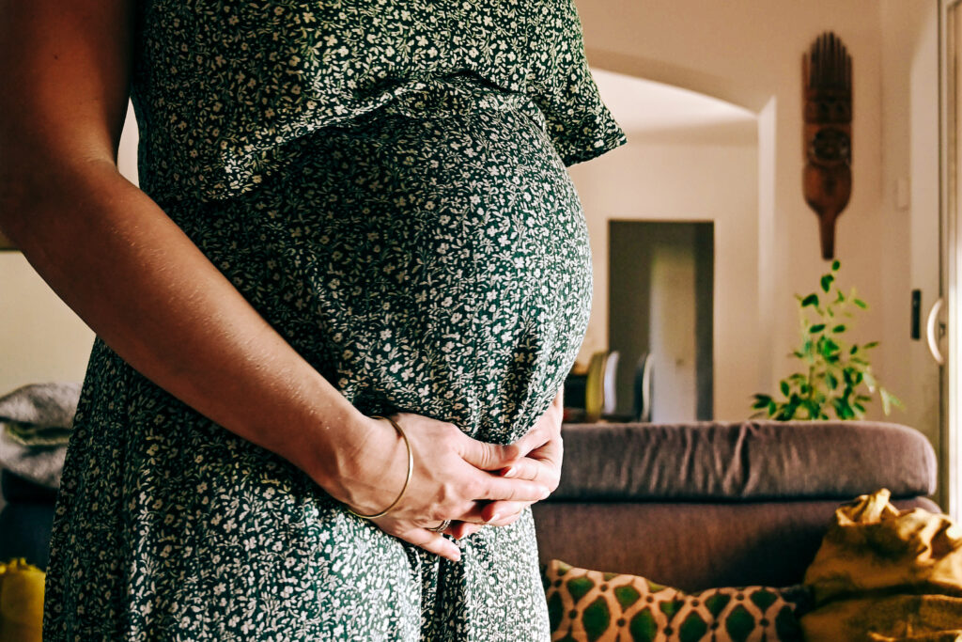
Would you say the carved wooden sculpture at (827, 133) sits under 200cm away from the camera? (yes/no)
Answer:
no
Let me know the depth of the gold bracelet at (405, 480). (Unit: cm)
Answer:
roughly 91cm
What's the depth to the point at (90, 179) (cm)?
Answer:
roughly 89cm
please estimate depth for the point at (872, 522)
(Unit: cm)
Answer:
roughly 185cm
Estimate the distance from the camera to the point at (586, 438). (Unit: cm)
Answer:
roughly 206cm
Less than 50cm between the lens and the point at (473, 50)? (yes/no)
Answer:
no
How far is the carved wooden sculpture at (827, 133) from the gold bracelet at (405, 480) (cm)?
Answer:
roughly 249cm
